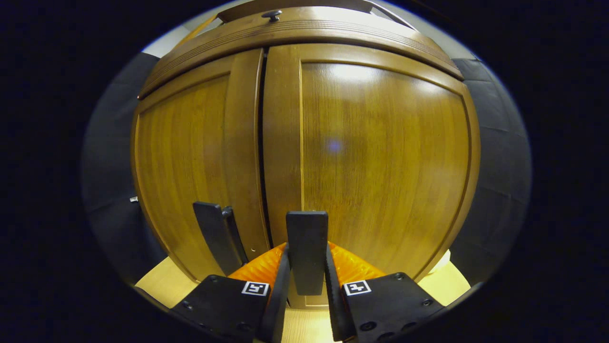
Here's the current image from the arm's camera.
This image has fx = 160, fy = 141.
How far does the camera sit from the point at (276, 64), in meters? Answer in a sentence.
The point at (276, 64) has a depth from the camera of 0.097 meters.
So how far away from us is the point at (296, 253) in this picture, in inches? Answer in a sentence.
From the lens, the point at (296, 253) is about 4.1 inches away.
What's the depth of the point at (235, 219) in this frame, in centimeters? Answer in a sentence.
The point at (235, 219) is at a depth of 13.7 centimeters.
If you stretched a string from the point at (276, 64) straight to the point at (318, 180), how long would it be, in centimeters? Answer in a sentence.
The direct distance between the point at (276, 64) and the point at (318, 180) works out to 12.5 centimeters.
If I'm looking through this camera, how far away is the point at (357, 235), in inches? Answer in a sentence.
The point at (357, 235) has a depth from the camera of 5.7 inches.
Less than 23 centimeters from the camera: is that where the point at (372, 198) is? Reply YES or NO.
YES
